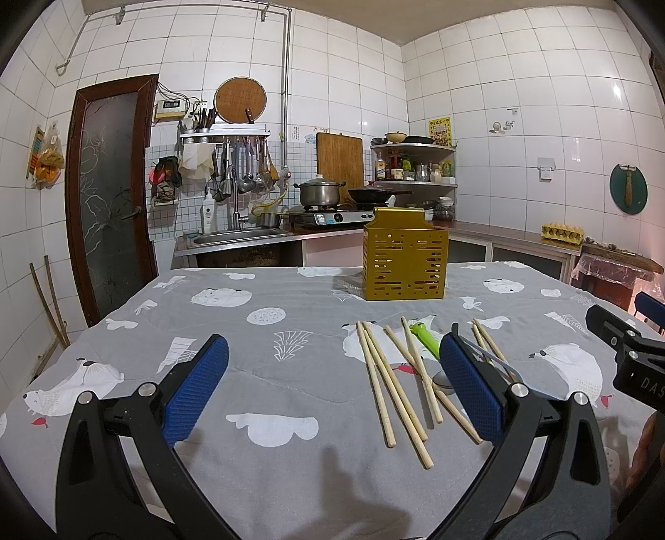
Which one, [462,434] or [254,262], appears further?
[254,262]

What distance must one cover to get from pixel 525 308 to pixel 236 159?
5.384 feet

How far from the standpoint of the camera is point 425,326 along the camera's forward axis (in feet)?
1.14

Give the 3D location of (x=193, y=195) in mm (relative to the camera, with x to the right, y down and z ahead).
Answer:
(-873, -433, 1406)

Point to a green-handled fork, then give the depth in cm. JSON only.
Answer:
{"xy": [424, 339], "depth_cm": 30.8}

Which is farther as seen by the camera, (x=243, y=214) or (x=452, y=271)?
(x=243, y=214)

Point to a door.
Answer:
[110,195]

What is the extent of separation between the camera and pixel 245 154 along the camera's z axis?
1490 millimetres

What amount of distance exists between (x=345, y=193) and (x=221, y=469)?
1.96 metres

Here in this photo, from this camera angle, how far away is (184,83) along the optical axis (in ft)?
3.79

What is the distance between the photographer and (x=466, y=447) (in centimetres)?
14.3

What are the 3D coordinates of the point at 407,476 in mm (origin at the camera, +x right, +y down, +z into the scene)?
(53, 150, 129)

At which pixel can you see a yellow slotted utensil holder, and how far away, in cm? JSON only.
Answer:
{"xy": [405, 260], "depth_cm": 44.0}

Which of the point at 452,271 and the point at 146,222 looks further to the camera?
the point at 146,222

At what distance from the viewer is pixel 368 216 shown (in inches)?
60.27

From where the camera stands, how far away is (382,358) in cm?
28.0

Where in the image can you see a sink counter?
(237,239)

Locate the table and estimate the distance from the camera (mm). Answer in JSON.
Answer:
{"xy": [258, 374], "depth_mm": 251}

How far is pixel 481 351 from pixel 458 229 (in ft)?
4.56

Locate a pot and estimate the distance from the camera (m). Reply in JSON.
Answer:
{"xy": [318, 193], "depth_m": 1.467}

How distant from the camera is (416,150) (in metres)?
1.95

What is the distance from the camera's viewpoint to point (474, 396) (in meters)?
0.07

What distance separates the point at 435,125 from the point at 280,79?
1.43 meters
